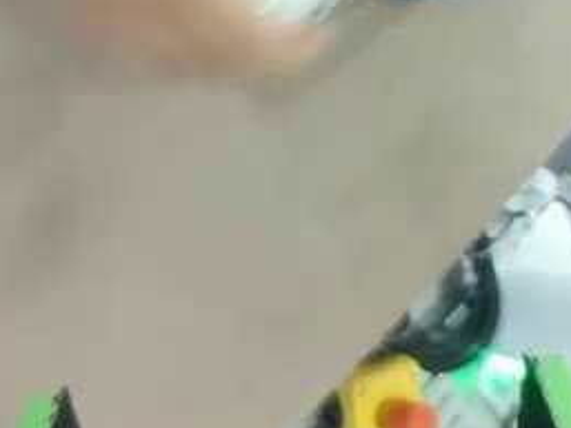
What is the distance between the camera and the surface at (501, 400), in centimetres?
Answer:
approx. 79.6 centimeters
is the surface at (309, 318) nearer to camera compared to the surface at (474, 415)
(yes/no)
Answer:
yes
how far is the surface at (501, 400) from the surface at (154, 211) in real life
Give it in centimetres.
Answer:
approx. 49.1 centimeters
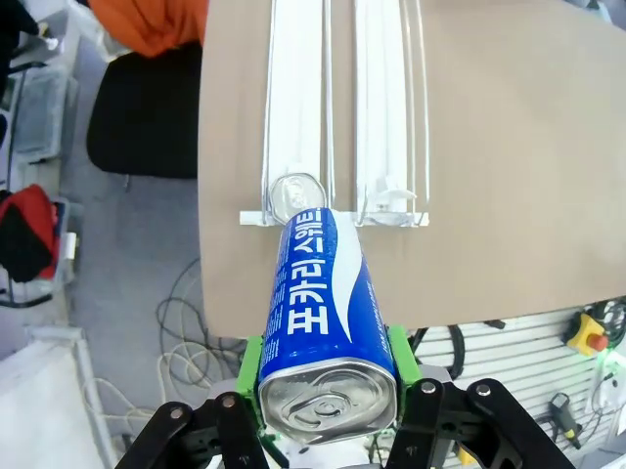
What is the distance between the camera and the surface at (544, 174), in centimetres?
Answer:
approx. 48.0 centimeters
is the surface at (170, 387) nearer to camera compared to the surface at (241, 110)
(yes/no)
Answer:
no
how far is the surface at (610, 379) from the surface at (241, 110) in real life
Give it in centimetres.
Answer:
approx. 103.1 centimeters
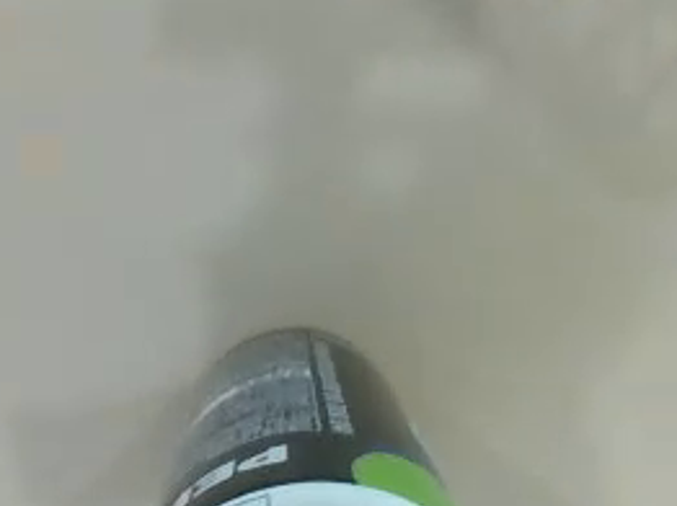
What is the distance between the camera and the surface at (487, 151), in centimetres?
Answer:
approx. 24.8 centimeters
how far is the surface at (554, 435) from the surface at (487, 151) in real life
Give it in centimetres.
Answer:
approx. 8.1 centimeters
